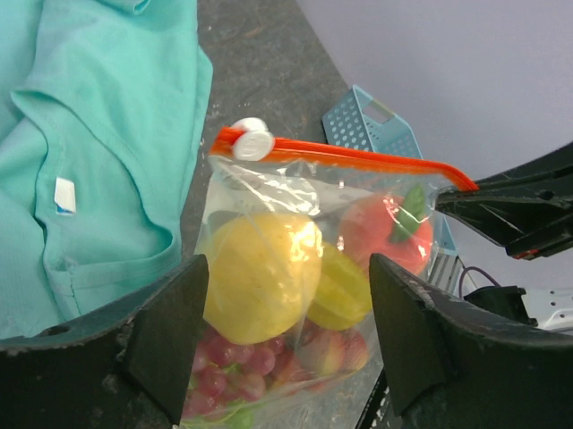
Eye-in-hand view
Which side of the fingers is the yellow plastic lemon at (x=263, y=255) on, and how far over, in centimetres? 1.3 centimetres to the left
How much left-right adjustment before the fingers are lined up with the teal cloth at (x=102, y=111), in centimetres? 16.3 centimetres to the left
Please report the left/right offset of the green leaf at (x=410, y=214) from the gripper. Use centimetres. 8.7 centimetres to the right
How deep is the teal cloth at (x=102, y=111) relative to the fingertips, in the gripper's pointing direction, in centimetres? 18.5 centimetres
